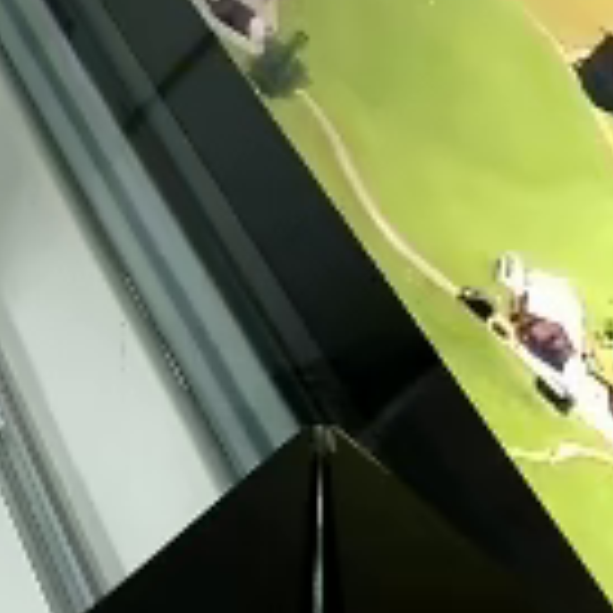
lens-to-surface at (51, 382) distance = 51.5 centimetres
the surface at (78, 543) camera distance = 48.6 centimetres
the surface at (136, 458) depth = 47.4 centimetres
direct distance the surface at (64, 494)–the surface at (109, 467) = 3.2 centimetres
